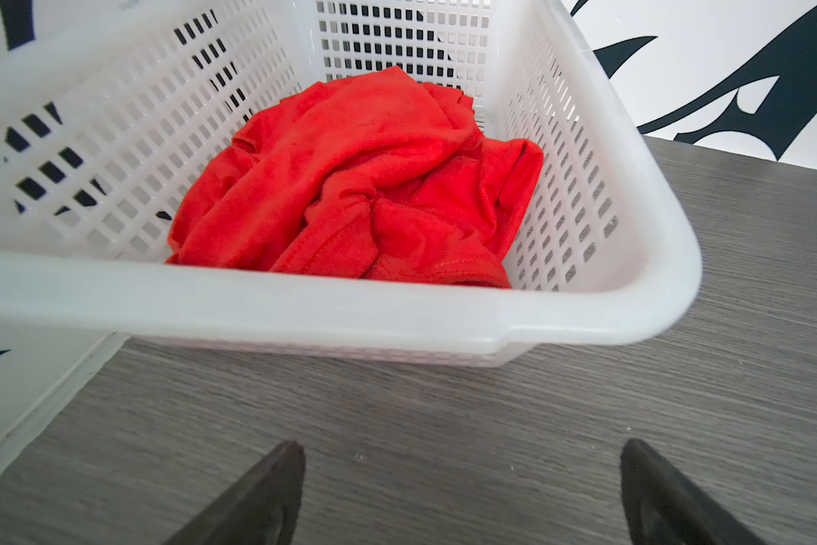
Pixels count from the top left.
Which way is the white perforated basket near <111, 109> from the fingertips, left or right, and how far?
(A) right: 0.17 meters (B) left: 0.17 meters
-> (B)
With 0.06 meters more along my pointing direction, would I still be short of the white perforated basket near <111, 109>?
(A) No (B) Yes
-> (B)
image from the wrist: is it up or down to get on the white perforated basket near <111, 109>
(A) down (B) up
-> (B)
